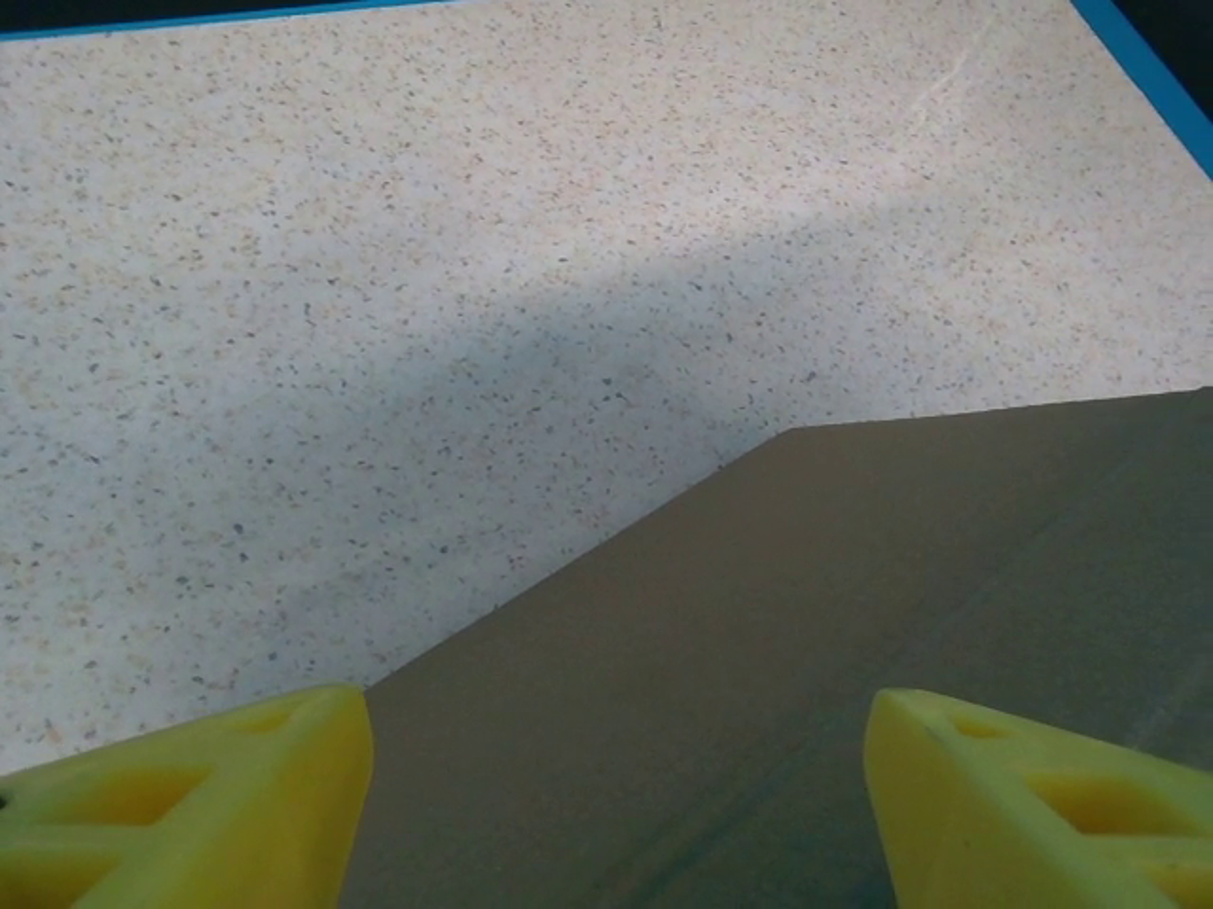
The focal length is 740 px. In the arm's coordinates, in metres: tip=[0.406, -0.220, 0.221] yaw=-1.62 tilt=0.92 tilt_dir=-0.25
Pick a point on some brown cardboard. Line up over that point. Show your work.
Brown cardboard: at (637, 737)
Going straight down, the gripper lands at: (528, 749)
Offset right in the picture ≈ 0.020 m
Offset up in the picture ≈ 0.002 m
Picture right, in the arm's axes = (cos(yaw), sin(yaw)) = (cos(-1.62), sin(-1.62)) = (-0.049, -0.999)
Picture up, in the arm's axes = (-sin(yaw), cos(yaw)) = (0.999, -0.049)
Move = offset right × picture right + offset up × picture up = 0.020 × (-0.049, -0.999) + 0.002 × (0.999, -0.049) = (0.001, -0.020) m
Goal = tip + move = (0.406, -0.220) + (0.001, -0.020) = (0.407, -0.240) m
Length of the move = √(0.001² + (-0.020)²) = 0.02002 m
Lined up before moving (within 0.02 m)? 0.02002 ≥ 0.02, so no
